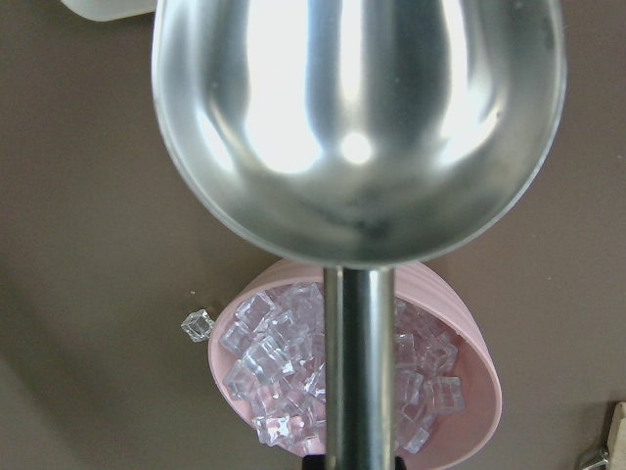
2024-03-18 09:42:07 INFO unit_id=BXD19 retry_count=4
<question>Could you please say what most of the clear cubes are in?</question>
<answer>A pink bowl</answer>
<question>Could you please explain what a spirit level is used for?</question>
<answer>A spirit level is used to check whether a surface is perfectly horizontal or vertical.</answer>
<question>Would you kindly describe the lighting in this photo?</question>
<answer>The scene is fairly dim overall, with bright reflections on the curved surface near the top.</answer>
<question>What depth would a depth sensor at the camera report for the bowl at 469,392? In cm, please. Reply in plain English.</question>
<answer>The bowl at 469,392 lies at roughly 33.1 cm from the camera.</answer>
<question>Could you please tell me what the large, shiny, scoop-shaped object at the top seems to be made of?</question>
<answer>Polished metal</answer>
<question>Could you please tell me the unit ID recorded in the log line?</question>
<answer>The unit ID recorded in the log line is BXD19.</answer>
